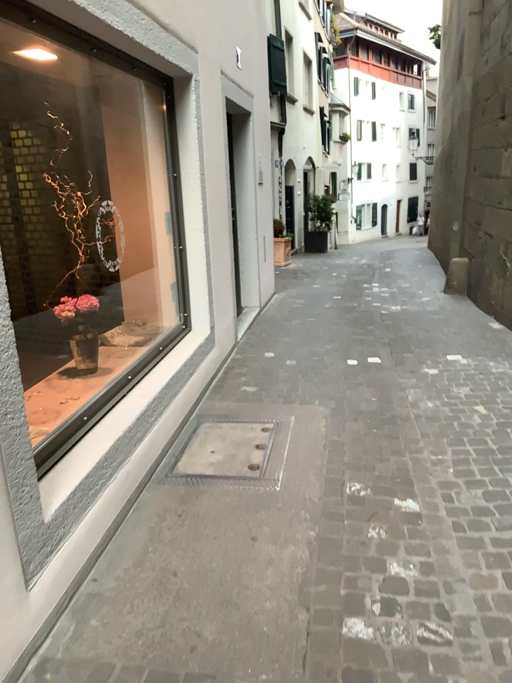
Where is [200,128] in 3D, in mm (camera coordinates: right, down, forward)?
(-381, -1410, 3816)

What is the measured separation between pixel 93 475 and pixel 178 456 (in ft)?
2.89

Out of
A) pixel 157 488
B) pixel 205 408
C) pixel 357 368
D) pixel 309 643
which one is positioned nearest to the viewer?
pixel 309 643

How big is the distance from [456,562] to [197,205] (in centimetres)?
273

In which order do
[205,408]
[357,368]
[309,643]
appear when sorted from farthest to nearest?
[357,368] → [205,408] → [309,643]

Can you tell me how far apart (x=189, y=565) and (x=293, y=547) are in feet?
1.38

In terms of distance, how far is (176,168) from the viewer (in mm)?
3812

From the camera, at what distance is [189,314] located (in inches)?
160

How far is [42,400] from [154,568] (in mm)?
2055

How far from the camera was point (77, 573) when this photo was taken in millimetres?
2119

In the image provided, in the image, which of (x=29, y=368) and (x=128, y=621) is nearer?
(x=128, y=621)

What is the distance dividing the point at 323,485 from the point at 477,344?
2751 millimetres

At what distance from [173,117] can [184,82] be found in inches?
9.0

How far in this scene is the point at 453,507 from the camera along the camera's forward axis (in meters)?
2.56

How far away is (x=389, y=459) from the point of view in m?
3.01

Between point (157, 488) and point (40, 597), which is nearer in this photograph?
point (40, 597)

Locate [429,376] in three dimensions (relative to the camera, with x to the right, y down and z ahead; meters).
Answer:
(1.28, 0.27, 4.25)

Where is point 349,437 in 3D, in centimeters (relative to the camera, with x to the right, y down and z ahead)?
(53, 56, 326)

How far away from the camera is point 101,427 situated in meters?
2.53

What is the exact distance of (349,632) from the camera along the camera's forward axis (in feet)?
6.15

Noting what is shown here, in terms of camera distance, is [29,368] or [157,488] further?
[29,368]

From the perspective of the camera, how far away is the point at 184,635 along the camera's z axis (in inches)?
73.7

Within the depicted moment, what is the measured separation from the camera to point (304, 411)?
3.66 m
